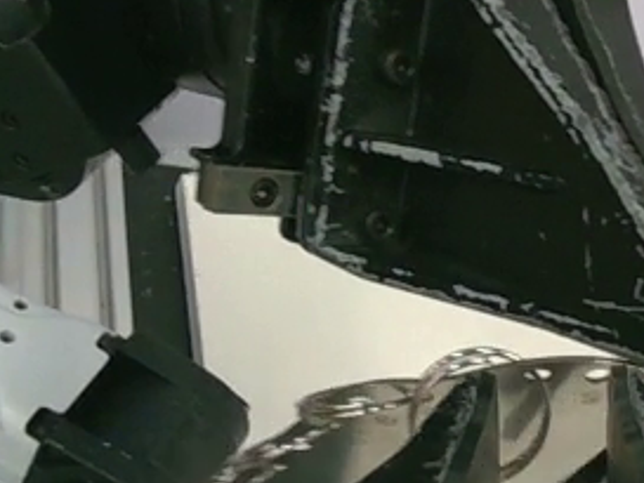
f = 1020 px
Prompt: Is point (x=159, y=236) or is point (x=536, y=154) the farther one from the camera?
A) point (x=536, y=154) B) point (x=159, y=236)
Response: B)

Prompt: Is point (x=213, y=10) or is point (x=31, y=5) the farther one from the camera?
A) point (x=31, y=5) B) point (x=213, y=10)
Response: A)

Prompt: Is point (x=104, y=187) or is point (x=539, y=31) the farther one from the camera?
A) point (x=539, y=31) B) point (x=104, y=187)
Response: B)

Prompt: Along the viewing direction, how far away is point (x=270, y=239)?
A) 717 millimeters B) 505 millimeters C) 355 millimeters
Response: A)

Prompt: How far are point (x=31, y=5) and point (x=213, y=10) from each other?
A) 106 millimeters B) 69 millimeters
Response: B)

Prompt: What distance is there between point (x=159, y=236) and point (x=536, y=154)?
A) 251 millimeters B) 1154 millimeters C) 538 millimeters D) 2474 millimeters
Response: C)

